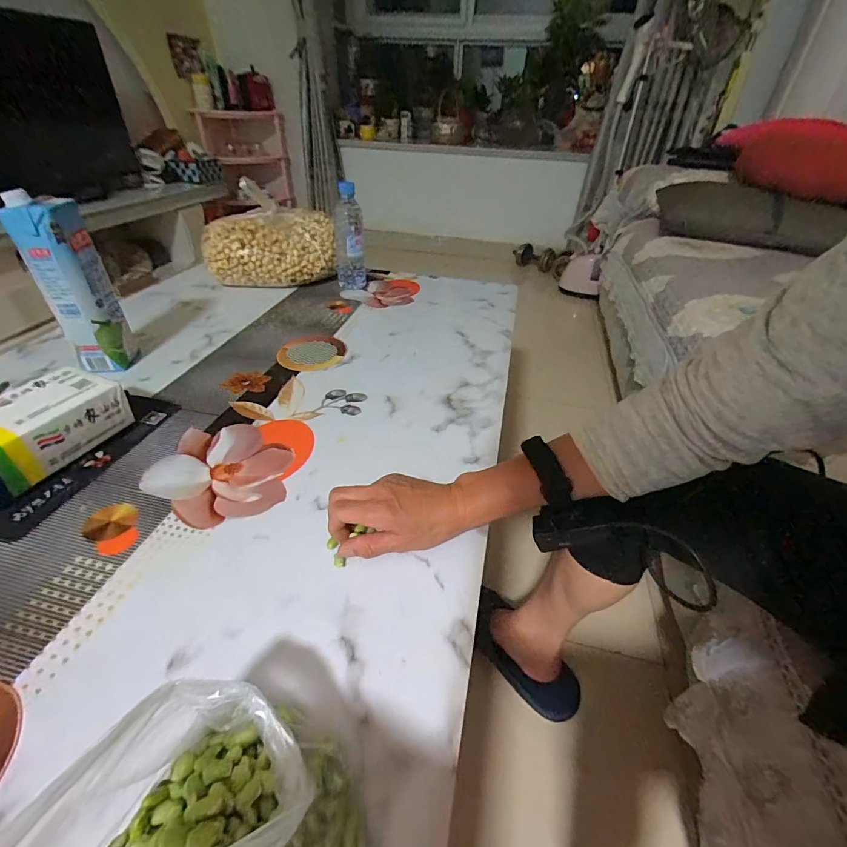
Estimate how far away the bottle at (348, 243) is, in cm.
90.7
